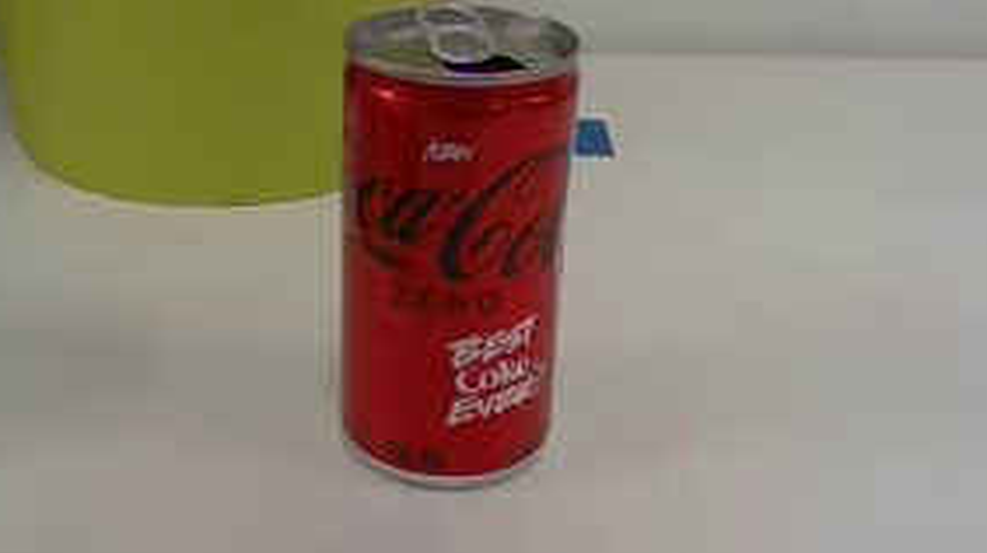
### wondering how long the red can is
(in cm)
11.1 centimetres

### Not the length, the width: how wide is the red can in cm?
4.8 centimetres

